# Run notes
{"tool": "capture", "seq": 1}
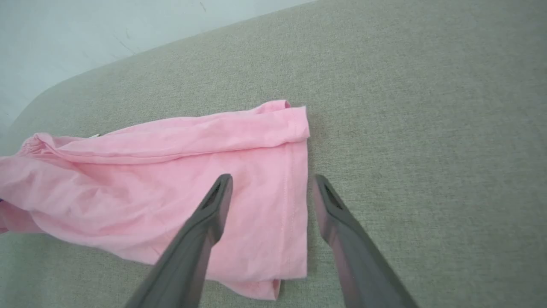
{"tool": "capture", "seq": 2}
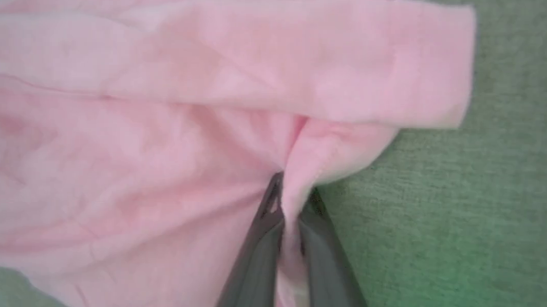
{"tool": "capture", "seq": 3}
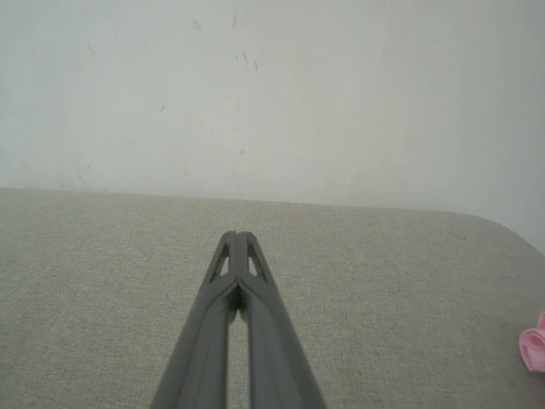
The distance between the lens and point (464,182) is fifty-six centimetres.
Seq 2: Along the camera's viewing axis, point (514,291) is seven centimetres out.
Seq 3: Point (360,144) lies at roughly fifty-three centimetres from the camera.
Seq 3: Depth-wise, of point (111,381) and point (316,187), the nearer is point (111,381).
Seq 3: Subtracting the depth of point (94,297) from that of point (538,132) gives twenty-six centimetres.
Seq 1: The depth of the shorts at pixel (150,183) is nineteen centimetres.
